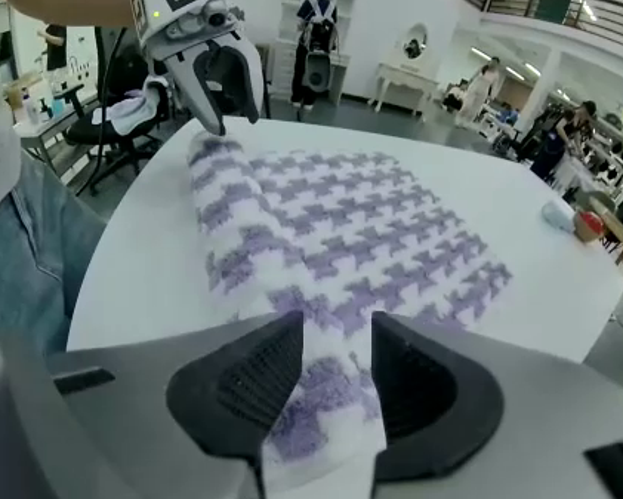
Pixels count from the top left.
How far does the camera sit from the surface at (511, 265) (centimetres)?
27
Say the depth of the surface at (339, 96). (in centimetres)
281
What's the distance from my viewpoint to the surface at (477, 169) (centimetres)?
47
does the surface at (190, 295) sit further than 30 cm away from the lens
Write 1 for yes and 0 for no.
0
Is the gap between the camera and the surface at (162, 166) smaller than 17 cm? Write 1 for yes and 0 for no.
0
